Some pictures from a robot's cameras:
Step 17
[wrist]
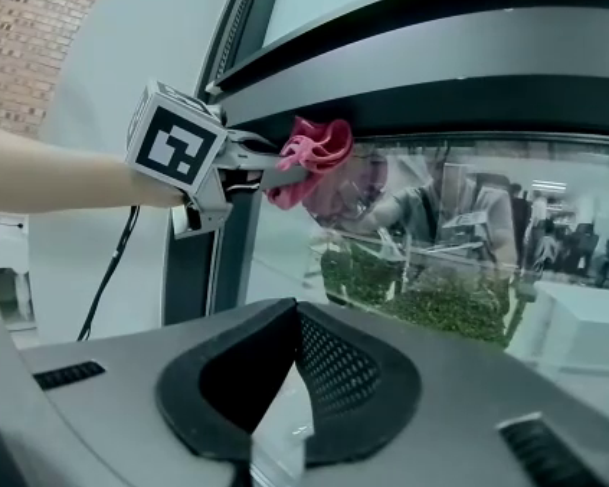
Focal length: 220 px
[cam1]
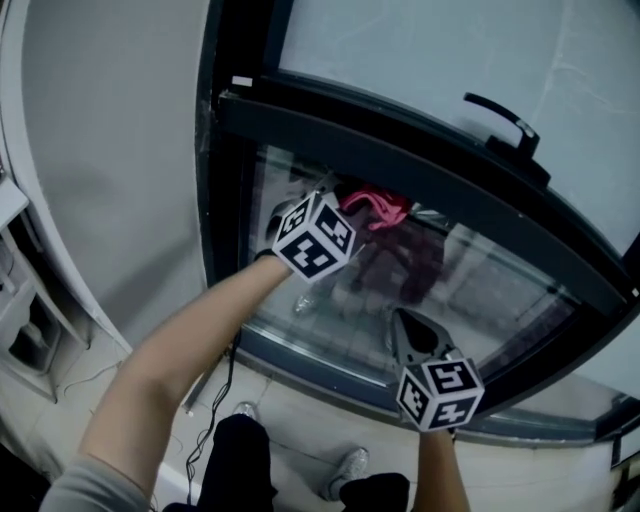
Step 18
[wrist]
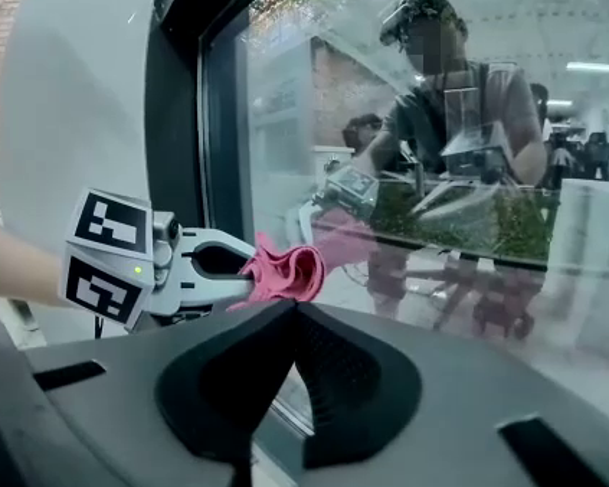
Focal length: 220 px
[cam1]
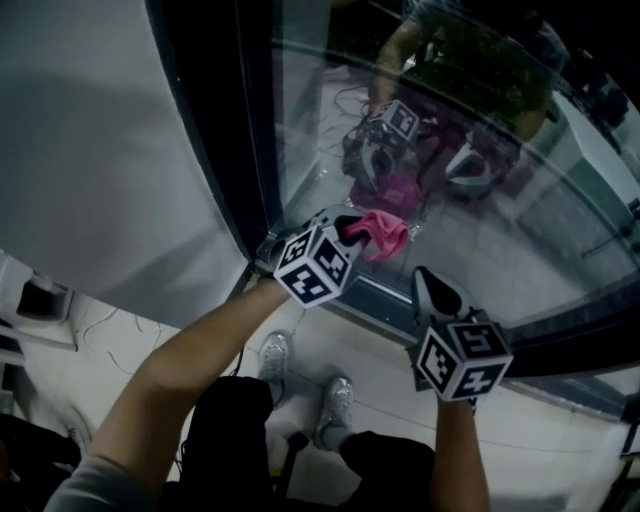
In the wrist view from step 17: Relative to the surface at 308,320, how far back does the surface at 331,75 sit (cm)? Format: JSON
{"estimate_cm": 6}
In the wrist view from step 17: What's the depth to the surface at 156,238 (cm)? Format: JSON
{"estimate_cm": 38}
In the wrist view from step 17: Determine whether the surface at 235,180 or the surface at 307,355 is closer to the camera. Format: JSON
{"estimate": "surface at 307,355"}
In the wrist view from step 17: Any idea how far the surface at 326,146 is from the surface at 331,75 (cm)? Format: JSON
{"estimate_cm": 7}
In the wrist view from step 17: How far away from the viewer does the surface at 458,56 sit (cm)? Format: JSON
{"estimate_cm": 9}
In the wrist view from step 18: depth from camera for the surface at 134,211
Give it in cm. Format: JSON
{"estimate_cm": 15}
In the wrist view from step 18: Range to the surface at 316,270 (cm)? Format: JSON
{"estimate_cm": 17}
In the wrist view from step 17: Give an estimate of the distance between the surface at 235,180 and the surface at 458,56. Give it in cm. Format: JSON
{"estimate_cm": 22}
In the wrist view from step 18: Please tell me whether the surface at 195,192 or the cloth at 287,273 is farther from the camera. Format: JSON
{"estimate": "surface at 195,192"}
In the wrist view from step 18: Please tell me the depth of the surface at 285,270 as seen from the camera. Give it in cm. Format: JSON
{"estimate_cm": 18}
